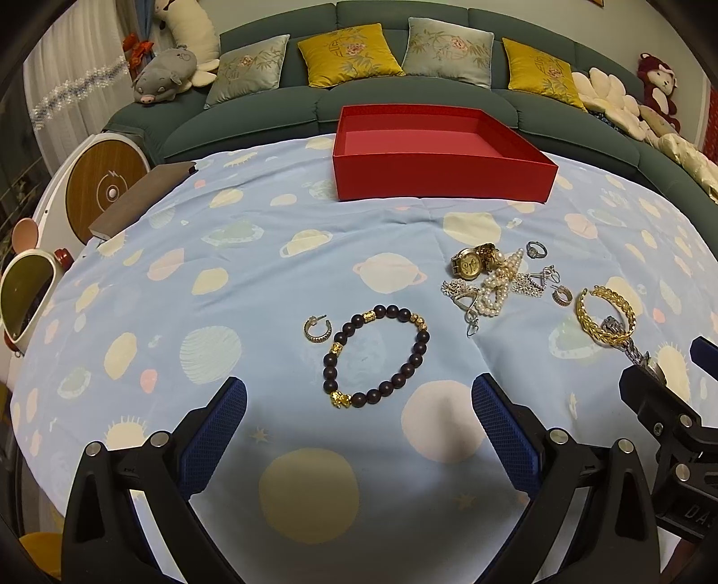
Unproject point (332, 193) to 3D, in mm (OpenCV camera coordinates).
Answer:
(-30, -114, 277)

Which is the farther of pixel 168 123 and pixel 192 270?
pixel 168 123

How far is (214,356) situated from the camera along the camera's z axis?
164 millimetres

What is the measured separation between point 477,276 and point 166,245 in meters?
0.314

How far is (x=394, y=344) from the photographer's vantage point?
0.163m

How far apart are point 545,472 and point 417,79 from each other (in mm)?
1227

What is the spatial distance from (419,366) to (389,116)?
41.1cm

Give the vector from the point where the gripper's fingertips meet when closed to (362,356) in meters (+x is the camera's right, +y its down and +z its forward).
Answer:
(0.001, -0.003, 0.029)

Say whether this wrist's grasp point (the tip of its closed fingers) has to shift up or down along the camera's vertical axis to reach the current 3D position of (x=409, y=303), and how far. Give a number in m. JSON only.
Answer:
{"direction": "up", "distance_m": 0.034}

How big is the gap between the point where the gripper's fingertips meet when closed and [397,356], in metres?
0.036

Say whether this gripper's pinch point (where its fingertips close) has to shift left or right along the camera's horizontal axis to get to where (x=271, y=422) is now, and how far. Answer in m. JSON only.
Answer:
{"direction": "left", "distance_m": 0.049}

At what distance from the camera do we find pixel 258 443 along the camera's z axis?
0.129 metres

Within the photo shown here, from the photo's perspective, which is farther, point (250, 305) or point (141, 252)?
point (141, 252)

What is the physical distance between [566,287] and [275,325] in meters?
0.224

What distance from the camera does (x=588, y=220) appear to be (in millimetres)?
235

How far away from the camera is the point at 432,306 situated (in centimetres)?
17.8

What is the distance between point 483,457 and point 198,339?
0.194 m

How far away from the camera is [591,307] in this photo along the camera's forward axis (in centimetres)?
16.5

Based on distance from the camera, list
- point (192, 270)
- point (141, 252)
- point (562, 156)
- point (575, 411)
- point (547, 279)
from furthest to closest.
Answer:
point (562, 156)
point (141, 252)
point (192, 270)
point (547, 279)
point (575, 411)

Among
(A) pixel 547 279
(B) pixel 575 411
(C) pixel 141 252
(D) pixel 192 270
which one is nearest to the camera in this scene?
(B) pixel 575 411

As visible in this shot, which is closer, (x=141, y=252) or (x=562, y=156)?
(x=141, y=252)

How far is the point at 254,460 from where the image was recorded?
0.123 m

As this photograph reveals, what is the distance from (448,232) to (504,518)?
0.695ft

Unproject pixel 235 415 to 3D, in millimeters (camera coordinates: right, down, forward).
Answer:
(-52, 48, 102)

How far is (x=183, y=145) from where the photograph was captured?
82.4 cm

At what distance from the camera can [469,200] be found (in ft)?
0.838

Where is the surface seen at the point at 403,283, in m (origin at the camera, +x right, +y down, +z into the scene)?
(0.030, -0.013, 0.192)
